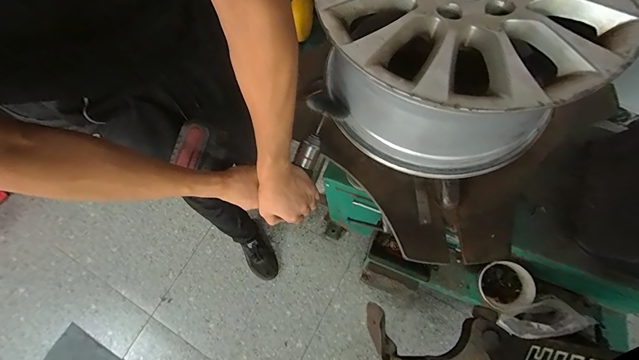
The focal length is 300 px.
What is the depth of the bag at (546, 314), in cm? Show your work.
Opposite edges: (501, 327), (587, 315)
Real size ≈ 19.2 cm
Size in pixels = √((587 - 501)² + (327 - 315)²) = 87 px
Depth = focal length × real size / size in pixels = 300 × 19.2 / 87 = 66.2 cm
